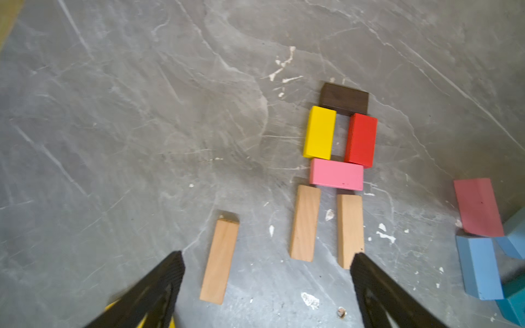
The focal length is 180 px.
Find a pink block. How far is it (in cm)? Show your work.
Position in the image: (336, 173)
Edges: (310, 171), (363, 178)
Span in pixels = √((363 - 310)² + (178 - 171)²) = 53 px
True span ≈ 6.4 cm
Depth = focal length × true span / span in pixels = 180 × 6.4 / 53 = 21.7 cm
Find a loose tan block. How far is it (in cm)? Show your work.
Position in the image: (220, 259)
Edges: (208, 255), (232, 259)
Span in pixels = √((232 - 208)² + (259 - 255)²) = 24 px
True span ≈ 2.5 cm
Depth = focal length × true span / span in pixels = 180 × 2.5 / 24 = 18.8 cm
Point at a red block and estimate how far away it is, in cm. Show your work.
Position in the image: (361, 139)
Edges: (358, 164), (365, 115)
Span in pixels = √((365 - 358)² + (164 - 115)²) = 49 px
True span ≈ 6.0 cm
Depth = focal length × true span / span in pixels = 180 × 6.0 / 49 = 22.0 cm
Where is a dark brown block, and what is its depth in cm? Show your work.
Position in the image: (344, 99)
Edges: (319, 94), (367, 106)
Span in pixels = √((367 - 319)² + (106 - 94)²) = 49 px
True span ≈ 6.3 cm
Depth = focal length × true span / span in pixels = 180 × 6.3 / 49 = 23.1 cm
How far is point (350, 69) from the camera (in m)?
0.260
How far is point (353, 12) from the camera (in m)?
0.278
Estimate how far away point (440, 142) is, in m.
0.247
